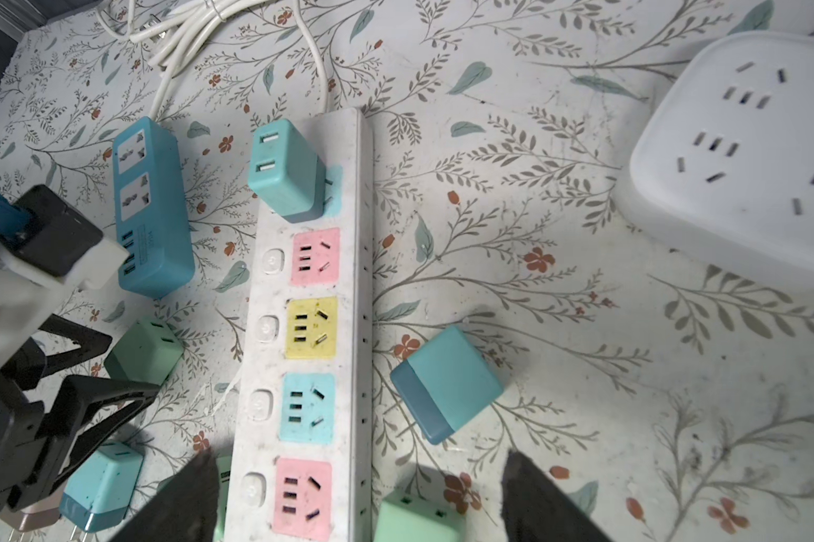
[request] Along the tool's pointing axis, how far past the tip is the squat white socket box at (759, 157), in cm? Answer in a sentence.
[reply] The gripper's remaining advance to be level with the squat white socket box at (759, 157) is 9.5 cm.
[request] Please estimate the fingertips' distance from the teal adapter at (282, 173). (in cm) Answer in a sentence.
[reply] The straight-line distance between the gripper tips and the teal adapter at (282, 173) is 14.5 cm.
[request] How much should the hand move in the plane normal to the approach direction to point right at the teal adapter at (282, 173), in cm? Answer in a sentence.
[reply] To center the teal adapter at (282, 173) on the tool axis, the gripper moves 3.9 cm left and 4.4 cm up.
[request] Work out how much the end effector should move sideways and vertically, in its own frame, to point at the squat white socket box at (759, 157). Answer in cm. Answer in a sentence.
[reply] To line the gripper up with the squat white socket box at (759, 157) in its own frame, it should move 17.6 cm right and 5.9 cm up.
